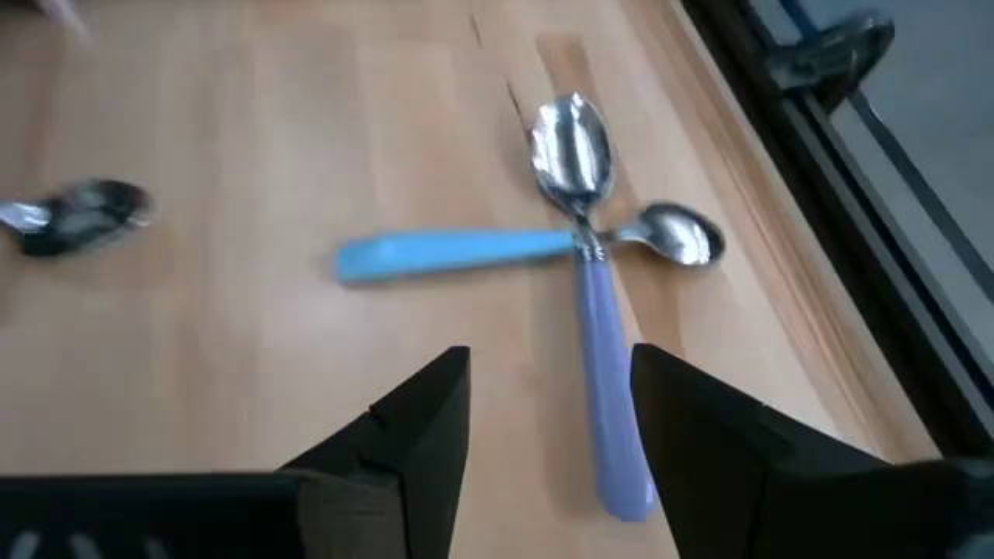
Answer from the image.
Q: If the robot collected items in top-down order as shown in the photo, which of the blue-handled spoon located at (451,253) or the lavender-handled spoon located at (604,373) would be collected earlier?
A: the blue-handled spoon
Q: To push the blue-handled spoon located at (451,253) toward the lavender-handled spoon located at (604,373), should I put my hand on the left or right side of the blue-handled spoon located at (451,253), as seen from the camera?
A: left
Q: If a robot misplaced the lavender-handled spoon located at (604,373) onto the blue-handled spoon located at (451,253)'s location, which direction in the image fixes it, right or left?
A: right
